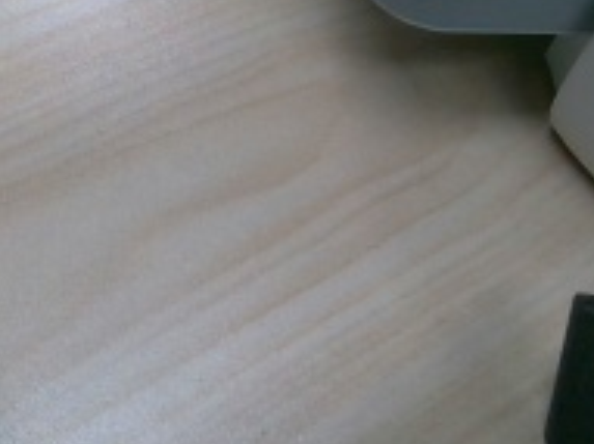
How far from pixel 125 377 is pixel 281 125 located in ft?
0.197

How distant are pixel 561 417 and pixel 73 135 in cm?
9.6

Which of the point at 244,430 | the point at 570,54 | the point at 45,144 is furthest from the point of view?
the point at 570,54

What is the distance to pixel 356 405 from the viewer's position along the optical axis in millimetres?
112

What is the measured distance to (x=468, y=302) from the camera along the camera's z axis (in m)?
0.126

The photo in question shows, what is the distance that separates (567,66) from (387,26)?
0.119 feet

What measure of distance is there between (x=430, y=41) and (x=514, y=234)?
48mm

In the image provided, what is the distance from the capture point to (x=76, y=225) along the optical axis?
0.119 meters

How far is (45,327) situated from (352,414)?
0.053 meters

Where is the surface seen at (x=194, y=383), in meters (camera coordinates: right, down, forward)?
(-0.017, 0.026, 0.108)

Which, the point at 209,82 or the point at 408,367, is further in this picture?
the point at 209,82

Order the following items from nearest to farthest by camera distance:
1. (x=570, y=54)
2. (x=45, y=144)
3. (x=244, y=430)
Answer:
(x=244, y=430) < (x=45, y=144) < (x=570, y=54)

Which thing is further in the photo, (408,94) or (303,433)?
(408,94)

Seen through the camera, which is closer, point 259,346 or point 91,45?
point 259,346

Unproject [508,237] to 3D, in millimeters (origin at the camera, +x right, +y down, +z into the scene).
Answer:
(38, 3, 134)

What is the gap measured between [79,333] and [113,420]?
1.6 cm

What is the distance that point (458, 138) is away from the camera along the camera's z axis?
0.145m

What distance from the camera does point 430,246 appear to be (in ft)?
0.427

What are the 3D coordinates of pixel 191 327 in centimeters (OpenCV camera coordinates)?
(-1.8, 1.8, 11.3)

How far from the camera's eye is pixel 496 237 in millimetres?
134

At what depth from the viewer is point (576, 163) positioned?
0.147m

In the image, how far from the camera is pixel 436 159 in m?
0.141

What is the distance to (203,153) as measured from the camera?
0.132 meters
